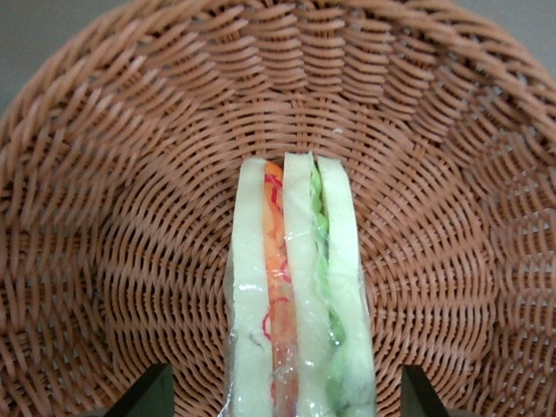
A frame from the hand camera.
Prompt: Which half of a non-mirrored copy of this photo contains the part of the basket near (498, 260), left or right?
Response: right

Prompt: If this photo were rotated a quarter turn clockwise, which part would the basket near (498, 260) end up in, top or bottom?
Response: bottom

